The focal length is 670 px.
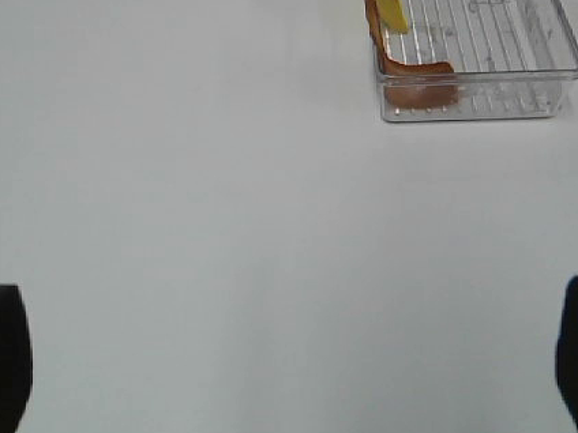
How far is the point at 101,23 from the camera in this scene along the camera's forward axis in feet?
1.77

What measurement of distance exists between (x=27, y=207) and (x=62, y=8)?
8.07 inches

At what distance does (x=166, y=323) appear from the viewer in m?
0.39

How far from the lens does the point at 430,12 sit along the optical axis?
0.53 metres

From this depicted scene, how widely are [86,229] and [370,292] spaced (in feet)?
0.59

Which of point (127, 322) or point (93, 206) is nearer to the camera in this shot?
point (127, 322)

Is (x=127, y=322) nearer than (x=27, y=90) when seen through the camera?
Yes

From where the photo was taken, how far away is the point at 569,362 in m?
0.12

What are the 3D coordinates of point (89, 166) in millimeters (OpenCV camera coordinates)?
(-134, -34, 453)

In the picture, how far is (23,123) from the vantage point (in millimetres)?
478

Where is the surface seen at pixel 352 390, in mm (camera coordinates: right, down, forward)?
(33, 89, 360)

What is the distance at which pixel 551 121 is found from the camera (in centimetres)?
46.1

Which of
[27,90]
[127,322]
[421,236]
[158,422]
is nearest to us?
[158,422]

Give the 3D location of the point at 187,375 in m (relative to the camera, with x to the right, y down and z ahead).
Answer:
(-0.054, 0.083, 0.368)

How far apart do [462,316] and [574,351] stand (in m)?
0.27

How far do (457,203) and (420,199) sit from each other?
0.02 metres

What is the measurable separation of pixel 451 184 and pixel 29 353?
346mm

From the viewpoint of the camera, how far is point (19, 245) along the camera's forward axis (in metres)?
0.42

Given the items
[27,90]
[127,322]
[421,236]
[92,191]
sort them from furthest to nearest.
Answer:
[27,90] → [92,191] → [421,236] → [127,322]

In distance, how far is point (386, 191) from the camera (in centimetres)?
43.3

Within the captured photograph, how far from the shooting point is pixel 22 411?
4.79 inches

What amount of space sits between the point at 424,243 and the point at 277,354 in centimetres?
11.2

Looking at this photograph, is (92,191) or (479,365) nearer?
(479,365)
